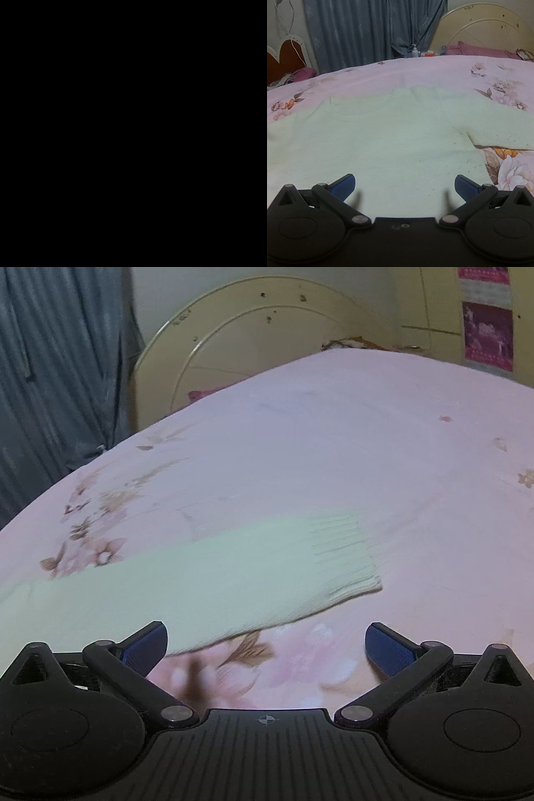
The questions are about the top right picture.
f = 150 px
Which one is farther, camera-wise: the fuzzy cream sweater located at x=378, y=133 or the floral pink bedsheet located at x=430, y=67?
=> The floral pink bedsheet
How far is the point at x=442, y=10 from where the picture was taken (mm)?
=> 1072mm
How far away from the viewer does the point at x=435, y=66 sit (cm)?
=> 41.6cm
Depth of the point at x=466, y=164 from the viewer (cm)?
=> 19.5cm
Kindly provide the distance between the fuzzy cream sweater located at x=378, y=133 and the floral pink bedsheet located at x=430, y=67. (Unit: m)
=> 0.278m
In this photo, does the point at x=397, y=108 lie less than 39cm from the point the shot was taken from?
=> Yep
